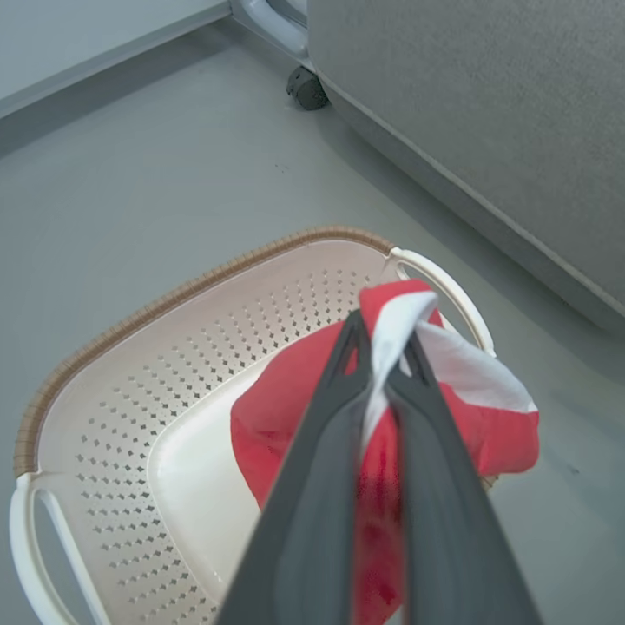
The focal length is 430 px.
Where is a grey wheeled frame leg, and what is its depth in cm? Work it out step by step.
Pixel: (305, 89)
Edge pixels: (292, 74), (323, 106)
Apparent size = sqrt((323 - 292)^2 + (106 - 74)^2) = 45 px
Physical size ≈ 5.9 cm
Depth = focal length * physical size / apparent size = 430 * 5.9 / 45 = 56.4 cm
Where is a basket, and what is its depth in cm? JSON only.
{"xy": [124, 457], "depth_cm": 33.4}
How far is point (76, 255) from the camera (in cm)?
48.2
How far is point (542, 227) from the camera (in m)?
0.377
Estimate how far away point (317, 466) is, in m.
0.064
